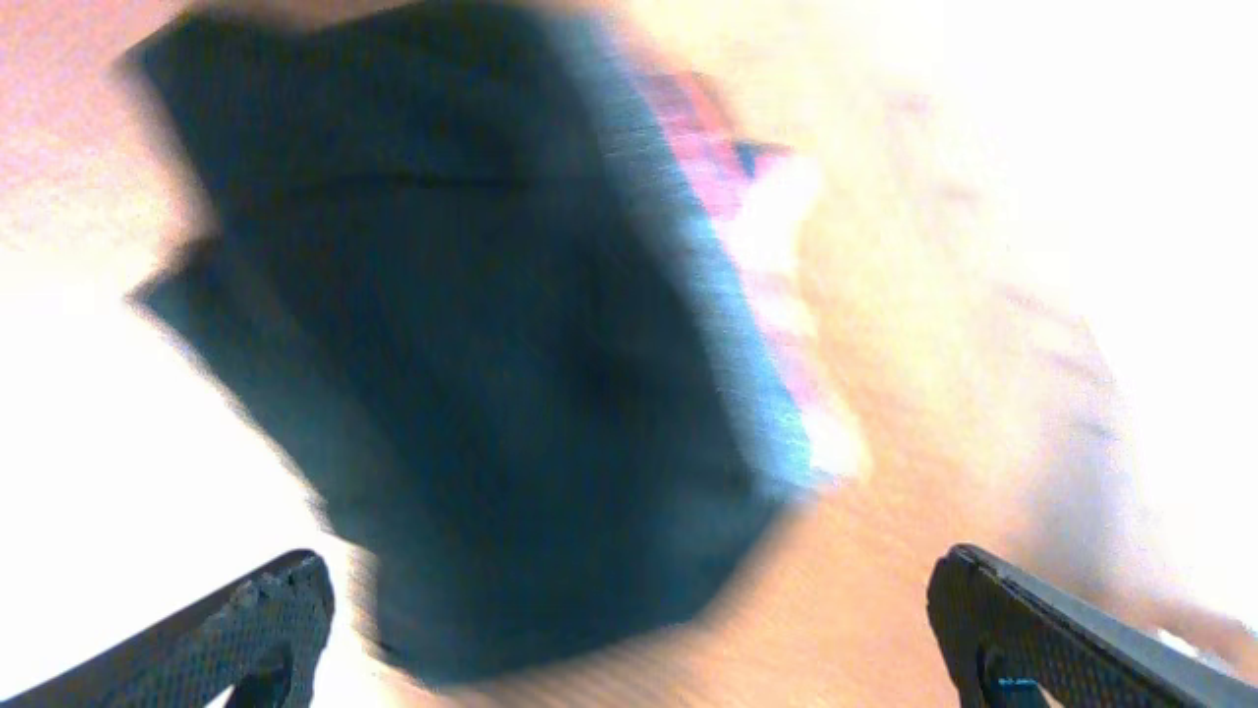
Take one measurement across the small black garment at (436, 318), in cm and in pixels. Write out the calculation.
True size ≈ 16.2 cm
Edges: (253, 413), (689, 187)
Size in the image = √((689 − 253)² + (413 − 187)²) = 491 px
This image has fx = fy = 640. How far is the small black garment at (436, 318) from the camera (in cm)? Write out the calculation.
Distance = focal length × true size / size in the image = 640 × 16.2 / 491 = 21.1 cm
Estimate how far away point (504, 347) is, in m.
0.213
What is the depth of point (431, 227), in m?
0.200
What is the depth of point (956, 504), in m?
0.488
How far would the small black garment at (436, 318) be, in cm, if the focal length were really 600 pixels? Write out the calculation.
Distance = focal length × true size / size in the image = 600 × 16.2 / 491 = 19.8 cm
